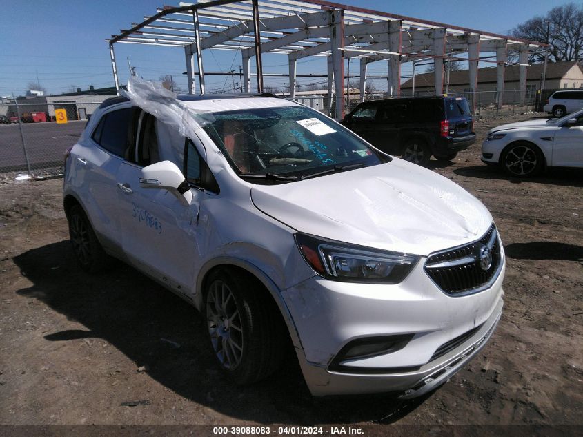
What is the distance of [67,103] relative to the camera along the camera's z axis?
12.5 metres

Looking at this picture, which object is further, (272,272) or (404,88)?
(404,88)

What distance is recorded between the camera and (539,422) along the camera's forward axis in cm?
239

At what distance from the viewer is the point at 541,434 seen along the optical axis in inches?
91.0

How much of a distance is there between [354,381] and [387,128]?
32.8 ft

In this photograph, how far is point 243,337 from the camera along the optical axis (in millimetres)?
2498

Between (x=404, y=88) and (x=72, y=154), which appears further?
(x=404, y=88)

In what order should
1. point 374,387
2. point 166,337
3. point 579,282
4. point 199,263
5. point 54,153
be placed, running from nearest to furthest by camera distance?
point 374,387 → point 199,263 → point 166,337 → point 579,282 → point 54,153

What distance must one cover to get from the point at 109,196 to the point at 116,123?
2.37ft

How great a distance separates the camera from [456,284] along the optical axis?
2.24 m

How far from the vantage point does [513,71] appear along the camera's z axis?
54375 mm

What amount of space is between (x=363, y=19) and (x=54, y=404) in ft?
64.2

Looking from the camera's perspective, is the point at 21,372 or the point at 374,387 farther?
the point at 21,372

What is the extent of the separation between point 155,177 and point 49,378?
1541 millimetres

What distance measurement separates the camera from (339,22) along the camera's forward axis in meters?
15.5

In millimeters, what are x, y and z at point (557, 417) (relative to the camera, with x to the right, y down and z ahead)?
(1493, 1114, 2428)

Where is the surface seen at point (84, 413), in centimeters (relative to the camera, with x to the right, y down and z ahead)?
(-123, 116, 257)

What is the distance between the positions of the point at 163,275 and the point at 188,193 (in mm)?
746

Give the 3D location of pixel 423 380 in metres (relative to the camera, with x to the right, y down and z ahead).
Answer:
(0.66, 0.81, 2.16)

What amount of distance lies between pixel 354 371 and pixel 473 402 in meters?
0.95

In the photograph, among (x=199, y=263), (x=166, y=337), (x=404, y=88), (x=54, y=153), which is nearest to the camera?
(x=199, y=263)

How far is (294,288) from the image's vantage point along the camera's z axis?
2174 millimetres

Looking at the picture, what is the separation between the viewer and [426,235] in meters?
2.29
